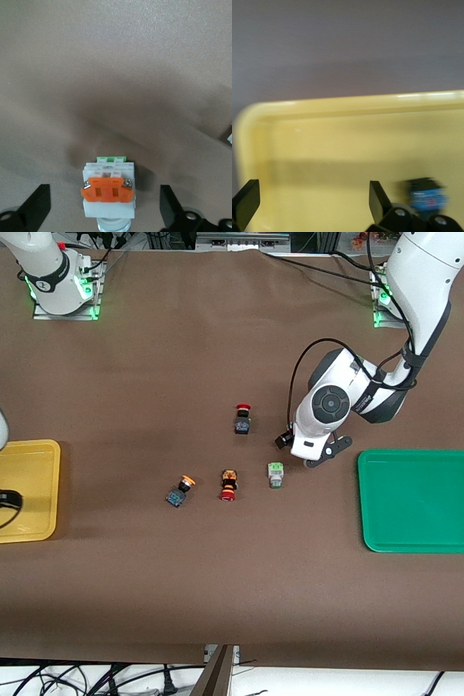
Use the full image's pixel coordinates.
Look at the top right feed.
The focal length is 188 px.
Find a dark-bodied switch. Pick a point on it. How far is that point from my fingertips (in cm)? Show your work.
Where the fingertips would meet: at (316, 184), depth ≈ 16.4 cm
Dark-bodied switch: at (427, 195), depth ≈ 20.8 cm
Ahead = object depth - fingertip depth = 20.8 - 16.4 = 4.4 cm
Right of the fingertips ≈ 12.2 cm
Down from the fingertips ≈ 2.9 cm
Total distance = √(ahead² + right² + down²) = √(4.4² + 12.2² + 2.9²) = 13.3 cm
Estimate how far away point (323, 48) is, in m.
0.215
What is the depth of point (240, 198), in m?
0.120
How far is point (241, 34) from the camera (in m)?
0.213
